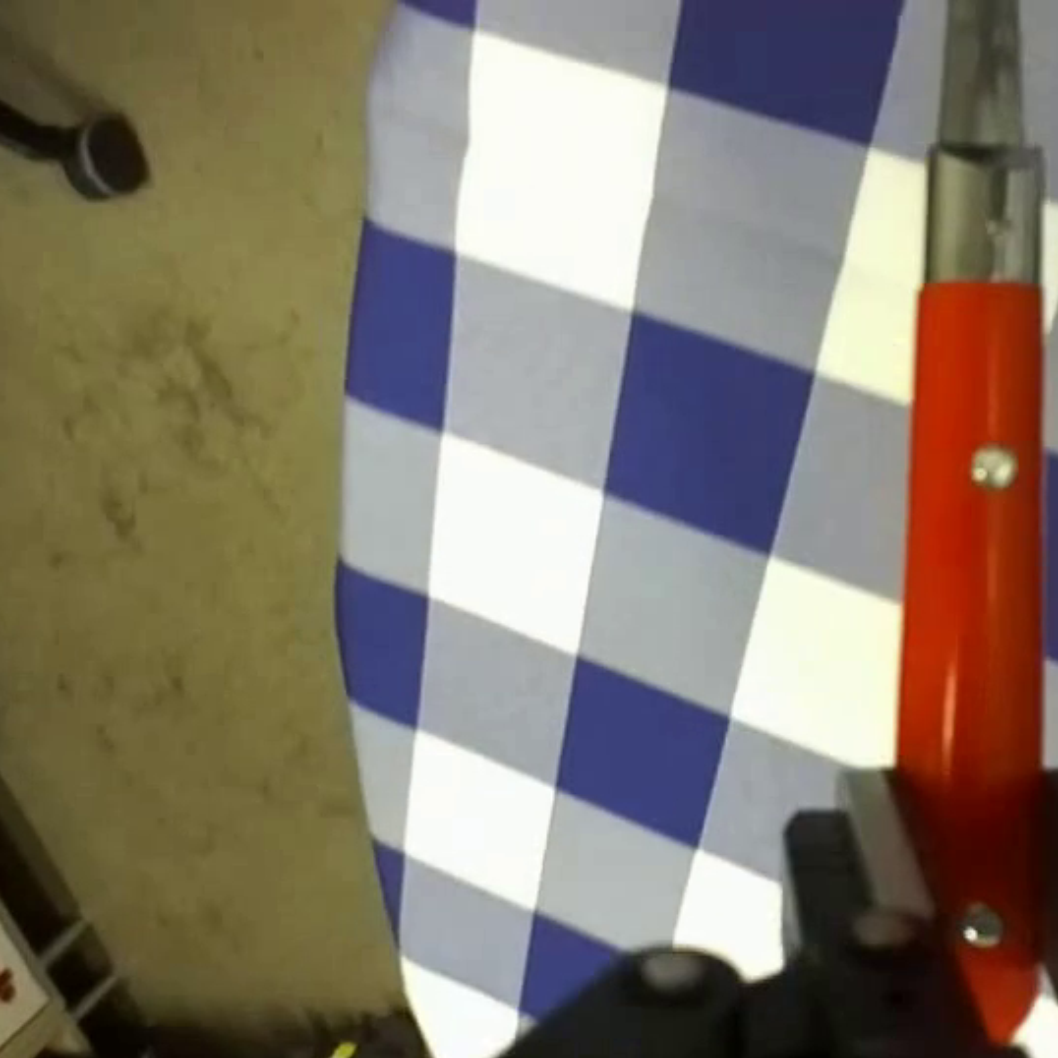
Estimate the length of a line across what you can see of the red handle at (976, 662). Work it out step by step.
Actual span ≈ 1.5 cm
Edge pixels: (901, 662), (1041, 662)
Span in pixels = 1041 - 901 = 140 px
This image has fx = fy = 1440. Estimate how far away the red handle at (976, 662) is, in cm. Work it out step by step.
Depth = focal length × actual span / span in pixels = 1440 × 1.5 / 140 = 15.4 cm
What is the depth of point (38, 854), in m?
1.822
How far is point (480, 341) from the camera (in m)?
0.314
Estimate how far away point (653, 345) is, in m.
0.298
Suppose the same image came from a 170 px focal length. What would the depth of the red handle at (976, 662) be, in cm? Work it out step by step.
Depth = focal length × actual span / span in pixels = 170 × 1.5 / 140 = 1.8 cm
